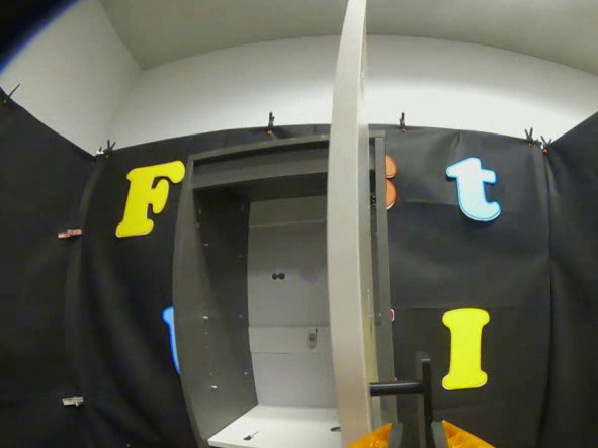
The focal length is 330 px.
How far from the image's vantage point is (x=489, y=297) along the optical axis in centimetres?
84.2

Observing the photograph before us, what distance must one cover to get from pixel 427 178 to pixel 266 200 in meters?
0.518

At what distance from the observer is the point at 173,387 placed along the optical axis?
888mm

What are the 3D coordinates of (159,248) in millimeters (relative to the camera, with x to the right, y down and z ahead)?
(-478, 67, 1050)

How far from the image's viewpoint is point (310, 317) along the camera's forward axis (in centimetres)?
78.5

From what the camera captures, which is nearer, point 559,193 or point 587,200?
point 587,200

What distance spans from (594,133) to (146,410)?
1767 mm

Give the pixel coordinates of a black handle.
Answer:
(420,391)

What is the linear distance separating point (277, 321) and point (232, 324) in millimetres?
122

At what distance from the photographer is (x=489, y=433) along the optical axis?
0.691 metres

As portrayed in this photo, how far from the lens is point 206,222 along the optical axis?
0.715m

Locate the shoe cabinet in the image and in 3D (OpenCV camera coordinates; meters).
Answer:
(215, 310), at (-0.192, 0.202, 0.689)

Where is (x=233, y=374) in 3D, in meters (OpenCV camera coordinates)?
(-0.176, 0.376, 0.685)

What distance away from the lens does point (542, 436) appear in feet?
2.096

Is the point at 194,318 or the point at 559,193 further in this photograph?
the point at 559,193

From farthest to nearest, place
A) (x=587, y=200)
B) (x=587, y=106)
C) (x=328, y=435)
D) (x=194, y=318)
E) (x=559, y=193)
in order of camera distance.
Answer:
(x=587, y=106) > (x=559, y=193) > (x=587, y=200) > (x=194, y=318) > (x=328, y=435)

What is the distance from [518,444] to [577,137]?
1.211m

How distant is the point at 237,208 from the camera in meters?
0.858

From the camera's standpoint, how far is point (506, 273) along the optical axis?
2.806ft
